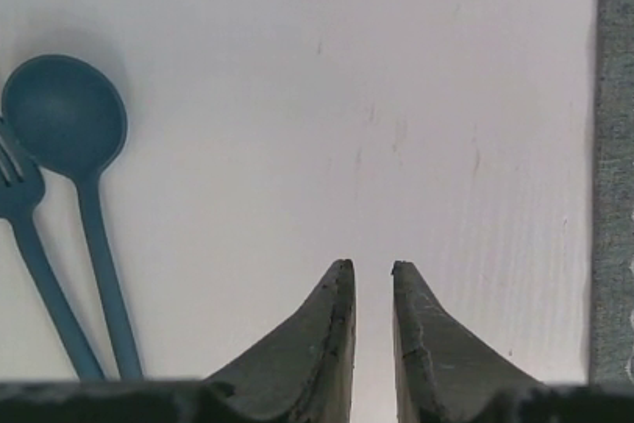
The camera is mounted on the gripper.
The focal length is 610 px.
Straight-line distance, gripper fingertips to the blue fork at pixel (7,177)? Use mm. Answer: The fingertips are 159 millimeters from the blue fork at pixel (7,177).
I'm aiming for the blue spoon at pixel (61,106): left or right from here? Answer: Easy: left.
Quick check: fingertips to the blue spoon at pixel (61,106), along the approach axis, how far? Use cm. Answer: Roughly 8.3 centimeters.
